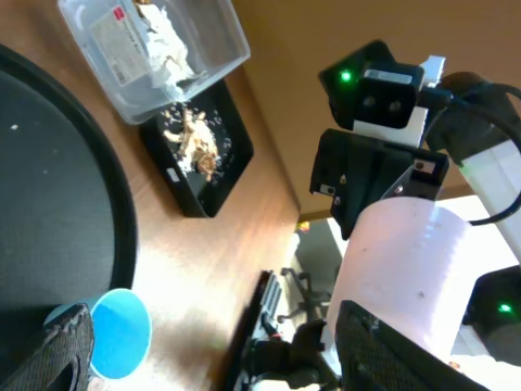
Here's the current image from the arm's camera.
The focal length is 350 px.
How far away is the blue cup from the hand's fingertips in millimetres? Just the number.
287
